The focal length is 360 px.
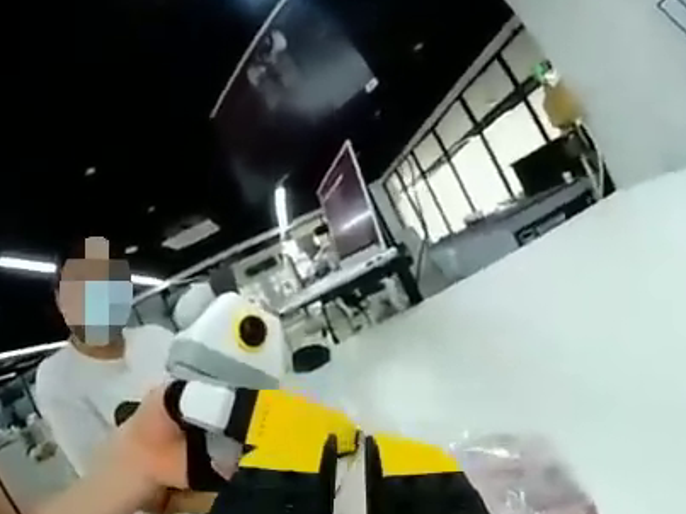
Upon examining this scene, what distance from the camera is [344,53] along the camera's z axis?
637 millimetres

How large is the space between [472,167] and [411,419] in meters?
4.70

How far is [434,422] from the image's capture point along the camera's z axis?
25.5 centimetres

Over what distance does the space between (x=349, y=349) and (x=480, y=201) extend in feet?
14.48

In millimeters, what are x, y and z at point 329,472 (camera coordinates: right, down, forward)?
(-3, 55, 81)

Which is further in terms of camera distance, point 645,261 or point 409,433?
point 645,261

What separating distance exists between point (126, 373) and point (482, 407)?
26.12 inches

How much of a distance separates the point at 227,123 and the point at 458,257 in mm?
2018

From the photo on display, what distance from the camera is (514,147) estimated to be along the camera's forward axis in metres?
3.66

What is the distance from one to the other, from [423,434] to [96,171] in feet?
12.70

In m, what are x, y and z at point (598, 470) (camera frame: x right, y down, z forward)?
(0.123, 0.101, 0.117)

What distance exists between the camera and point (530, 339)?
0.32 metres

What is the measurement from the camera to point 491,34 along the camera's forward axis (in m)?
3.17

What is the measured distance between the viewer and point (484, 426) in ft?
0.71

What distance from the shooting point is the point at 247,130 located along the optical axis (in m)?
0.95

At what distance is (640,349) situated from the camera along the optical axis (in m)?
0.18

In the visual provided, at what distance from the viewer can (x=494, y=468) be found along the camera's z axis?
6.53 inches

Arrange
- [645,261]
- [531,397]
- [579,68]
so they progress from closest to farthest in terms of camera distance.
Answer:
[531,397] → [645,261] → [579,68]

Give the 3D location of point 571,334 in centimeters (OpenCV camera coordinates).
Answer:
(20.7, 6.9, 27.5)

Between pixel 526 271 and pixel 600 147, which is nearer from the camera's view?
pixel 526 271

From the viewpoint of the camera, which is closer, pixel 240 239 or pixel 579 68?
pixel 579 68

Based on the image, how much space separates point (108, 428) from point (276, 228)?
5.31 metres

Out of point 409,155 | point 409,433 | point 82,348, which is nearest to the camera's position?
point 409,433
